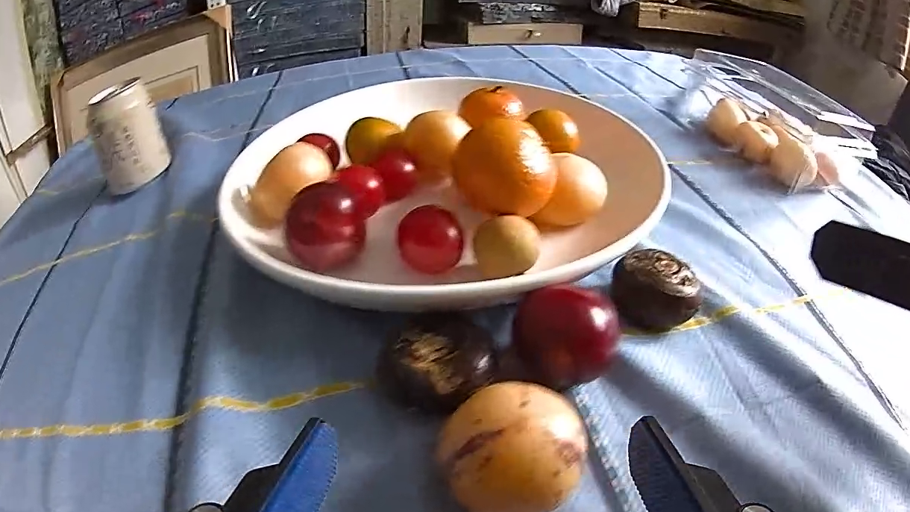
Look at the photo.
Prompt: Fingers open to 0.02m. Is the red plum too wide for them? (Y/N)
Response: Y.

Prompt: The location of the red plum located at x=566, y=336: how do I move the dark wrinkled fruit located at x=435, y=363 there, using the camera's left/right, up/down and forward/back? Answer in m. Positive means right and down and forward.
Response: 0.04, -0.01, 0.00

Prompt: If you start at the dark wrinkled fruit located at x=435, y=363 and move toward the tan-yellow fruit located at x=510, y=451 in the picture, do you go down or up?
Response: down

